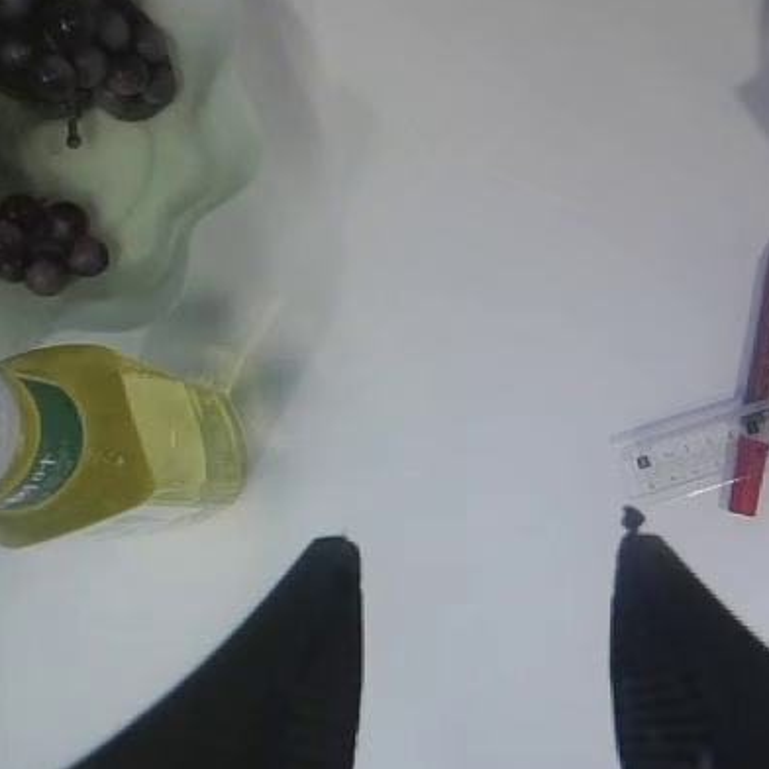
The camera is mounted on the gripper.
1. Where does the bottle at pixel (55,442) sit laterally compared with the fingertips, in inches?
Maybe 4.8 inches left.
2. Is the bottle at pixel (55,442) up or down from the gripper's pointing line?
Move the gripper down.
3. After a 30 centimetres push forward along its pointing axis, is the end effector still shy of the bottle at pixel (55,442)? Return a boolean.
False
